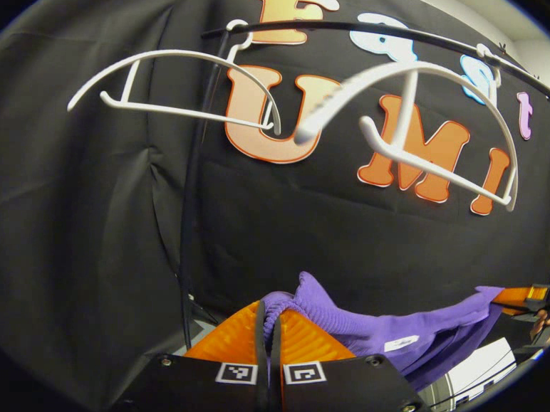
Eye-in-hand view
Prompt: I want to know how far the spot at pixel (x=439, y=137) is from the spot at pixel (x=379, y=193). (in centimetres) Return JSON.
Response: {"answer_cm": 28.4}

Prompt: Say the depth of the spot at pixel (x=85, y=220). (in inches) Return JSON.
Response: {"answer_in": 18.3}

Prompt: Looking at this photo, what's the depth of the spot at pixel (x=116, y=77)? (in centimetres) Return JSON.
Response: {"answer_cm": 41.0}

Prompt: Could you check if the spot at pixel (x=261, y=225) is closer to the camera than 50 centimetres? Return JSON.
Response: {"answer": false}

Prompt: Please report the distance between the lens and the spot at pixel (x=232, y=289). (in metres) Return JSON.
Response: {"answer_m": 0.916}

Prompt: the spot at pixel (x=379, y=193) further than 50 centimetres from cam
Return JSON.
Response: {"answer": true}

